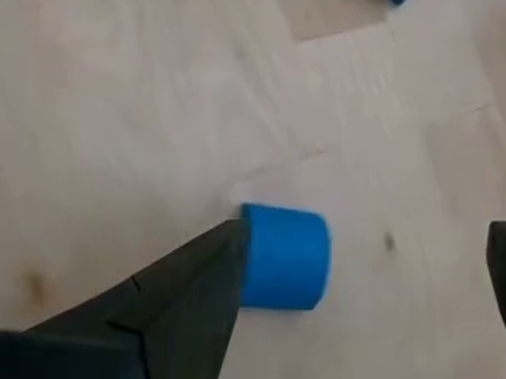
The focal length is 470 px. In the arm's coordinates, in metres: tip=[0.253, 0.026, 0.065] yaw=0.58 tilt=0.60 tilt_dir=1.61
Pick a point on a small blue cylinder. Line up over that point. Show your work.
Small blue cylinder: at (287, 257)
Spot straight below the gripper: (298, 231)
Offset right in the picture ~ -0.004 m
Offset up in the picture ~ -0.008 m
Picture right, in the arm's axes = (cos(yaw), sin(yaw)) = (cos(0.58), sin(0.58)) = (0.836, 0.548)
Picture up, in the arm's axes = (-sin(yaw), cos(yaw)) = (-0.548, 0.836)
Move = offset right * picture right + offset up * picture up = -0.004 * (0.836, 0.548) + (-0.008) * (-0.548, 0.836) = (0.001, -0.009) m
Target = tip + move = (0.253, 0.026) + (0.001, -0.009) = (0.254, 0.017) m
Length of the move = sqrt(0.001**2 + (-0.009)**2) = 0.009 m
Lined up to begin with (within 0.02 m)? 0.009 < 0.02, so yes
